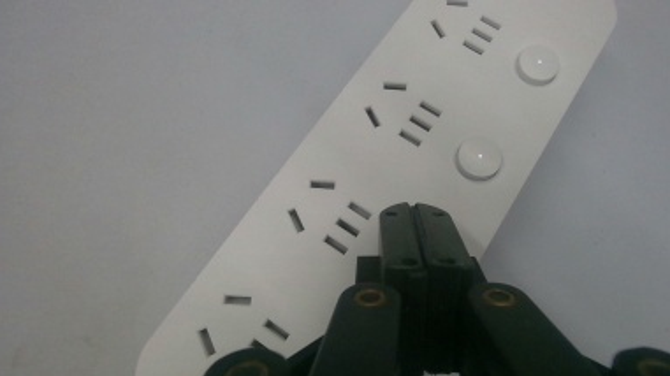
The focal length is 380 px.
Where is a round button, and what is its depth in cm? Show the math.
Position in the image: (537, 64)
Endpoints: (517, 65), (558, 65)
Size in pixels = 558 − 517 = 41 px
True size ≈ 1.4 cm
Depth = focal length × true size / size in pixels = 380 × 1.4 / 41 = 13.0 cm
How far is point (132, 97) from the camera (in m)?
0.159
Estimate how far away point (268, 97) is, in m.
0.162
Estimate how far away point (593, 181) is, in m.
0.157
